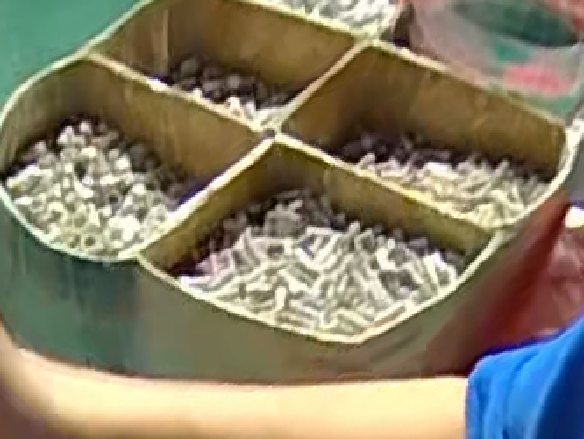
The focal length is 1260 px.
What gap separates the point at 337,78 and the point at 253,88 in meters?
0.096

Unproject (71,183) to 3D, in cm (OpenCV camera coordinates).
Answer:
(-12.0, -1.9, 67.5)

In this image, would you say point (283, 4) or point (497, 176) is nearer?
point (497, 176)

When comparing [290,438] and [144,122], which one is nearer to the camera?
[290,438]

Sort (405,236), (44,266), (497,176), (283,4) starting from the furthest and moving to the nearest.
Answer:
(283,4)
(497,176)
(405,236)
(44,266)

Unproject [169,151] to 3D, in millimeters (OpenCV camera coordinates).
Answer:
(-68, -38, 698)

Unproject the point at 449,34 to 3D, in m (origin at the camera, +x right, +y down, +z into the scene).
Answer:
(0.093, -0.109, 0.751)

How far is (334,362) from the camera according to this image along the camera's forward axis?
0.557 m

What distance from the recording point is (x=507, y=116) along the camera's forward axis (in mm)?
708

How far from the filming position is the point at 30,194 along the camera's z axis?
25.96 inches

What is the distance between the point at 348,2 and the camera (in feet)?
2.570

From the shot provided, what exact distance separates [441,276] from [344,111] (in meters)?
0.134

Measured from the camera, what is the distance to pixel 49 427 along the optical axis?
32.5cm

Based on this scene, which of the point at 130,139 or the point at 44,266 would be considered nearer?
the point at 44,266

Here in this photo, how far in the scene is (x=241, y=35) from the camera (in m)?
0.778

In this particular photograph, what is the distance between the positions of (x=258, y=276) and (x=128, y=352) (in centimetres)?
7.3

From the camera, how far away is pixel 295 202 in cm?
64.7

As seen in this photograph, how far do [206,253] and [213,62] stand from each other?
189 mm

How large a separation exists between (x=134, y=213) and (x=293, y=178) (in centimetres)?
9.0

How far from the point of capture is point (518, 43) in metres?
0.746

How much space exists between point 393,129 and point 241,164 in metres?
0.143

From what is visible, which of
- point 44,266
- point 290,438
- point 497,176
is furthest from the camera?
point 497,176

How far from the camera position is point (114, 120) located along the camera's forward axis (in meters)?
0.685
